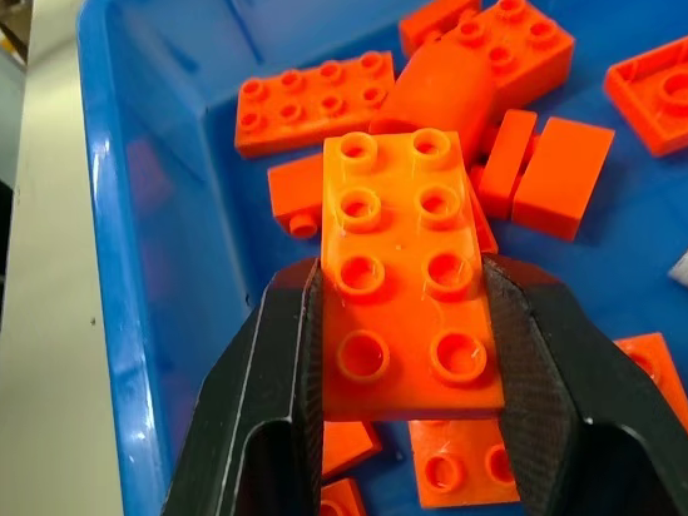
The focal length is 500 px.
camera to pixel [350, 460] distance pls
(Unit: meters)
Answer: I'd estimate 0.122 meters.
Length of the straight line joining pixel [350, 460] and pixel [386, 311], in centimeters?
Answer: 5.0 centimeters
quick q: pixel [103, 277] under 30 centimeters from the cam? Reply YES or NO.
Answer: YES.
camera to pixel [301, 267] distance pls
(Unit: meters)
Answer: 0.094 meters or so.
